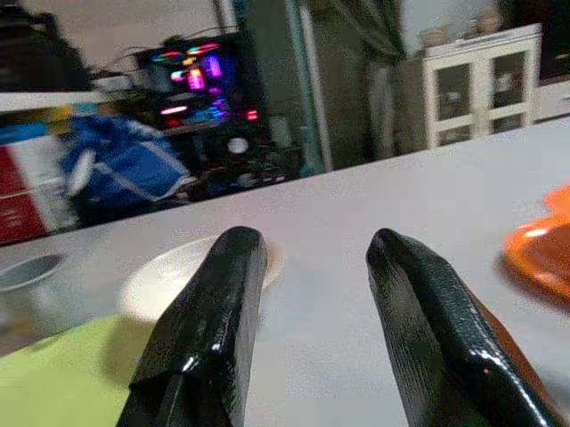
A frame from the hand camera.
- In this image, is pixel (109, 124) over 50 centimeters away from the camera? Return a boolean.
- True
